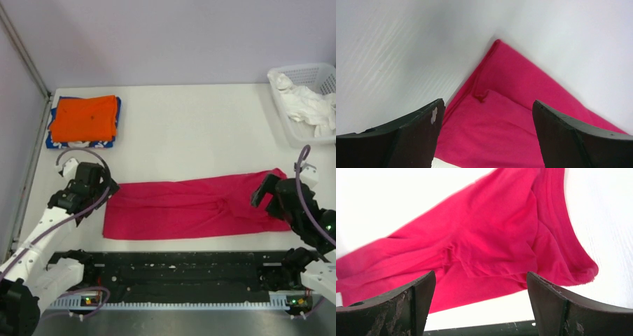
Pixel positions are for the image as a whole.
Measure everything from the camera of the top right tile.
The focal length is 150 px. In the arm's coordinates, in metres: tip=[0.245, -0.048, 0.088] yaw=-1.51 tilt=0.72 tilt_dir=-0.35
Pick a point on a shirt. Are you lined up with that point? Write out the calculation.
Shirt: at (511, 88)
Spot straight below the gripper: (470, 86)
Gap right in the picture ~ 0.066 m
Gap up in the picture ~ -0.008 m
Picture right, in the arm's axes = (cos(yaw), sin(yaw)) = (cos(-1.51), sin(-1.51)) = (0.061, -0.998)
Picture up, in the arm's axes = (-sin(yaw), cos(yaw)) = (0.998, 0.061)
Move = gap right * picture right + gap up * picture up = 0.066 * (0.061, -0.998) + (-0.008) * (0.998, 0.061) = (-0.004, -0.066) m
Target = tip + move = (0.245, -0.048) + (-0.004, -0.066) = (0.241, -0.114) m
Distance to move = sqrt((-0.004)**2 + (-0.066)**2) = 0.066 m
Lined up (within 0.02 m)? 0.066 >= 0.02, so no
